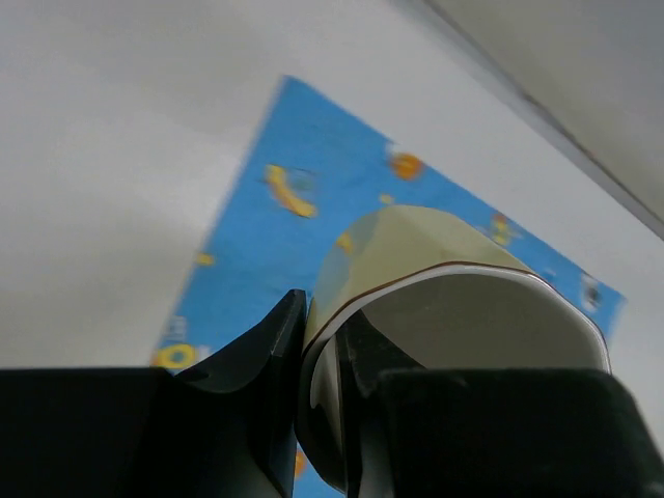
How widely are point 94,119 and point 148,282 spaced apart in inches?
4.95

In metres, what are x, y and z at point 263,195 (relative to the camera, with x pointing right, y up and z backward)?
(-0.062, 0.051, -0.348)

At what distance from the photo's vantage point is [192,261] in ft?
1.070

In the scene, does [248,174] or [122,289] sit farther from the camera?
[248,174]

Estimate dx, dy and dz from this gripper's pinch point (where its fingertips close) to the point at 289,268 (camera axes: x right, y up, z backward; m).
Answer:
(-0.034, 0.004, -0.211)

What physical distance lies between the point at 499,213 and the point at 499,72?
0.534ft

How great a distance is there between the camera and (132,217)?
0.307 meters

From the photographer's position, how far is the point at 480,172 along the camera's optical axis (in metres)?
0.453

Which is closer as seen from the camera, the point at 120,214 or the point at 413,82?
the point at 120,214

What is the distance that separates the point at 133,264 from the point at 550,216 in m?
0.471

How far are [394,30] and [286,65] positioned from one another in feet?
0.409

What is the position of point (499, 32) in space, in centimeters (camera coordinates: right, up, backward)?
(17.4, 23.6, -42.6)

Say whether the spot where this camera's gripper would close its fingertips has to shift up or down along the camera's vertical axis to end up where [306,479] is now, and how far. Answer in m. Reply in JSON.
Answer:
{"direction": "down", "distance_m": 0.194}

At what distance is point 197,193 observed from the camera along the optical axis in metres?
0.326

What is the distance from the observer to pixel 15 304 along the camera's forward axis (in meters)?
0.278

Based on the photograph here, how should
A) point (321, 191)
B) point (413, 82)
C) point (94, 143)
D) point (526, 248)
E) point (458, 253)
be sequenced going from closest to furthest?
1. point (458, 253)
2. point (94, 143)
3. point (321, 191)
4. point (413, 82)
5. point (526, 248)

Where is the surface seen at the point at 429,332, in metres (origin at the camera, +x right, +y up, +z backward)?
(0.042, -0.035, -0.181)

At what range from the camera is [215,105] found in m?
0.329

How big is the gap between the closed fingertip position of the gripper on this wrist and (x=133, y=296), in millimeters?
219

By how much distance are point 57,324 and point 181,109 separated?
0.605 ft

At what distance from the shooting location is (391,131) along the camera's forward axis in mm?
401

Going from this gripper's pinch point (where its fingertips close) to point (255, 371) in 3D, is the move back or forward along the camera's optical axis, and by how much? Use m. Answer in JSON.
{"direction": "back", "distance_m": 0.076}

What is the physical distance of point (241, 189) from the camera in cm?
34.0

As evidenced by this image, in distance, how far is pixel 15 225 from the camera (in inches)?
10.87

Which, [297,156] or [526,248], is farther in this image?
[526,248]

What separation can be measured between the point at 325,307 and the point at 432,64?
1.274 feet

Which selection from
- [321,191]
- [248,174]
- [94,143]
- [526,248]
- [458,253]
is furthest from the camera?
[526,248]
